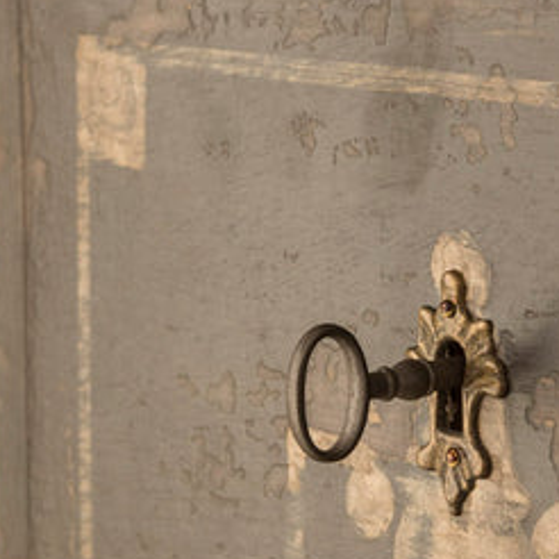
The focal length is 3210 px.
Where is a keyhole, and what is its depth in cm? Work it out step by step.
Location: (448, 387)
Opposite edges: (448, 339), (448, 432)
Apparent size = 432 - 339 = 93 px
True size ≈ 2.8 cm
Depth = focal length · true size / apparent size = 3210 · 2.8 / 93 = 96.6 cm
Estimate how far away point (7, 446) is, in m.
1.127
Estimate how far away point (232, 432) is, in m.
1.040
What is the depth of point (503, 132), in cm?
94.7
